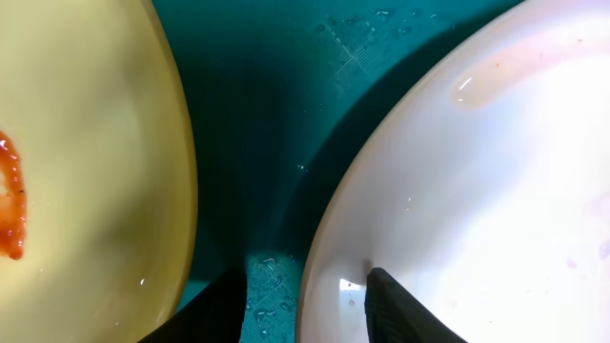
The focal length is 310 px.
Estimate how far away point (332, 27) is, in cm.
8.2
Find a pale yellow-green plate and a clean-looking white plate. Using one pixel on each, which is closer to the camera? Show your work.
Pale yellow-green plate: at (93, 118), depth ≈ 7.8 cm
Clean-looking white plate: at (469, 208), depth ≈ 10.1 cm
Comparison: 7.8 < 10.1
Closer: pale yellow-green plate
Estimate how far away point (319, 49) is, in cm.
8.3
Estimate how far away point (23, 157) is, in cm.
7.8
